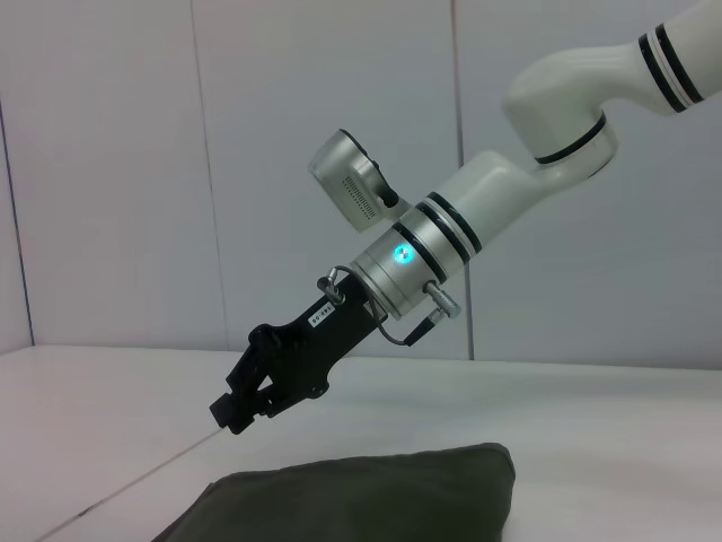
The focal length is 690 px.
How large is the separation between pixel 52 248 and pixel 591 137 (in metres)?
0.883

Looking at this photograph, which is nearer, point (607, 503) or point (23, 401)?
point (607, 503)

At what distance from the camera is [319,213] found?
94.1cm

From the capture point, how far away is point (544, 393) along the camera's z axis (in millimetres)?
736

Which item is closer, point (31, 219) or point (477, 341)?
point (477, 341)

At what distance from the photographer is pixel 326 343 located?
1.741ft

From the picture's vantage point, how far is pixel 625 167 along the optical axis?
776 mm

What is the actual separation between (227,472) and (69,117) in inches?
27.57

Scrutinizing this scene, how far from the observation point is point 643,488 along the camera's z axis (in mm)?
506

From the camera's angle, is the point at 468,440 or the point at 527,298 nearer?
the point at 468,440

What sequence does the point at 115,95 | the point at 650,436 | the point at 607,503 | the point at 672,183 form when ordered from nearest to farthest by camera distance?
the point at 607,503 → the point at 650,436 → the point at 672,183 → the point at 115,95

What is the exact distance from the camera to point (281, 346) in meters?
0.527

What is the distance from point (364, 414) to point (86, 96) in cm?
67.1

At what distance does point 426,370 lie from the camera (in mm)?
855

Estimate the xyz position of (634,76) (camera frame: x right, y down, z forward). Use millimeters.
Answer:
(204, -145, 504)

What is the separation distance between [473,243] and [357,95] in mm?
420

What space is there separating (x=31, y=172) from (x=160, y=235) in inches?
9.90

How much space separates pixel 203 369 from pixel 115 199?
0.319m

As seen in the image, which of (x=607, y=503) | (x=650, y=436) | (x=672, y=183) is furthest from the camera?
(x=672, y=183)

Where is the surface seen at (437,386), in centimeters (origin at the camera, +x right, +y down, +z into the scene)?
(9.7, 12.8, 79.0)

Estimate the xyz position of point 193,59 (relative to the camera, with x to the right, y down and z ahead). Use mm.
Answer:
(-223, -303, 967)

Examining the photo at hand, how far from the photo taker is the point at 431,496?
45.2cm

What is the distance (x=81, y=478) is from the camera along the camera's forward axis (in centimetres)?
59.9
